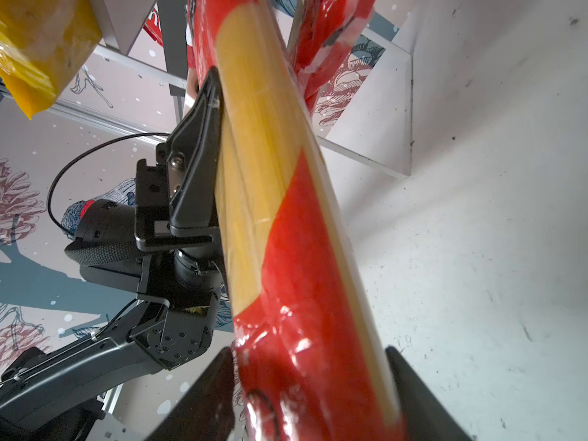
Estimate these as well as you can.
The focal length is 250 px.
**Question:** In the wrist view, how should the gripper be shifted to sit in line with the top yellow pack at pixel x=41, y=37 (centimetres)?
**Answer:** Left by 15.9 centimetres, up by 11.1 centimetres.

**Question:** At what distance from the camera does the top yellow pack at pixel x=41, y=37 appear (centimetres)?
**Answer:** Approximately 14.9 centimetres.

